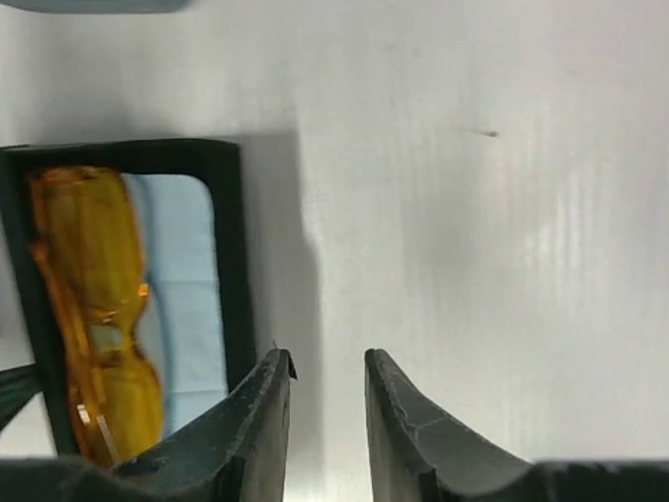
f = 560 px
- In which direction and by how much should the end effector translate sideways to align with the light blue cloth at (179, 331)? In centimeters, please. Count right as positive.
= -6.3
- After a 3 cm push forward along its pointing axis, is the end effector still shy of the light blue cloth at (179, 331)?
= yes
